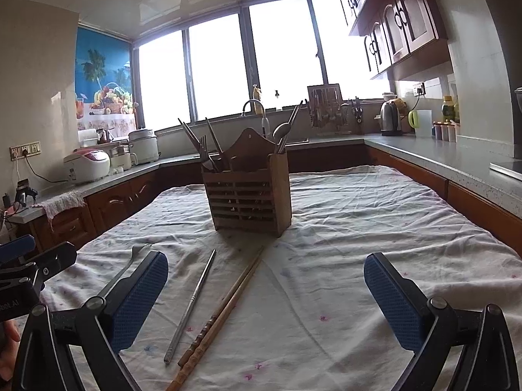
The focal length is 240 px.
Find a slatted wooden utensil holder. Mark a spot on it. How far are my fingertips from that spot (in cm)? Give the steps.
Where the fingertips would meet: at (266, 249), depth ≈ 12.9 cm
Slatted wooden utensil holder: at (250, 197), depth ≈ 39.9 cm
Forward = object depth - fingertip depth = 39.9 - 12.9 = 27.0 cm
Right of the fingertips ≈ -2.4 cm
Down from the fingertips ≈ -1.5 cm
Distance = √(forward² + right² + down²) = √(27.0² + (-2.4)² + (-1.5)²) = 27.1 cm
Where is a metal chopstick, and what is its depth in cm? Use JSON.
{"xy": [191, 305], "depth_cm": 23.9}
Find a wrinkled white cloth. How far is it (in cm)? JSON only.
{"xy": [355, 228], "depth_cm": 37.3}
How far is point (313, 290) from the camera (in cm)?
24.3
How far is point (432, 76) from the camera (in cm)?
114.9
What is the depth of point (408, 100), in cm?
161.2
